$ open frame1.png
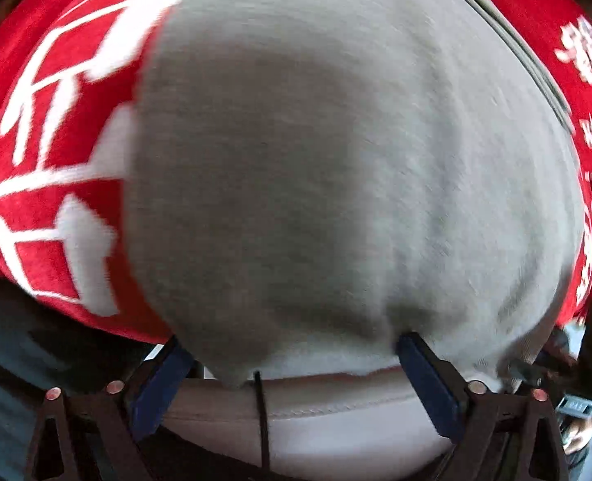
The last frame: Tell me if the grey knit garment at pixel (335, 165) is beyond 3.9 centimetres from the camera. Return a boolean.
true
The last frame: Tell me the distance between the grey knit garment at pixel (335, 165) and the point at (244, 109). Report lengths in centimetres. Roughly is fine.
approximately 4 centimetres
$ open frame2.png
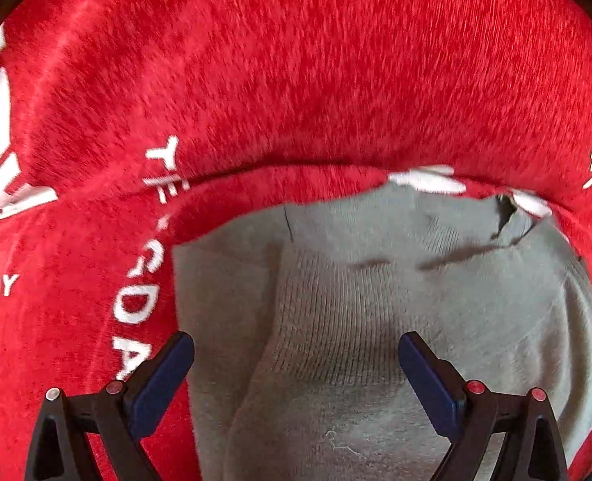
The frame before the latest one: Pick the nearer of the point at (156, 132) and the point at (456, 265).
the point at (156, 132)
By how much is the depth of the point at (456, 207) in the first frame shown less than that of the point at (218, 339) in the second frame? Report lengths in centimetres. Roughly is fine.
4 centimetres
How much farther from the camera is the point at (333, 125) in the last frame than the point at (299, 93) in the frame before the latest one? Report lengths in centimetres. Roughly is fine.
12 centimetres
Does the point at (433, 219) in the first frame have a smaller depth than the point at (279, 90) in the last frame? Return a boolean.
true
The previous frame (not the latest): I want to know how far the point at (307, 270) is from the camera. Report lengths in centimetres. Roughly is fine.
approximately 10 centimetres
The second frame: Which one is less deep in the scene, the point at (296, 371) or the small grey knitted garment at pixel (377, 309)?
the point at (296, 371)
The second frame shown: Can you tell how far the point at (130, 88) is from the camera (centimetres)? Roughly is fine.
approximately 15 centimetres
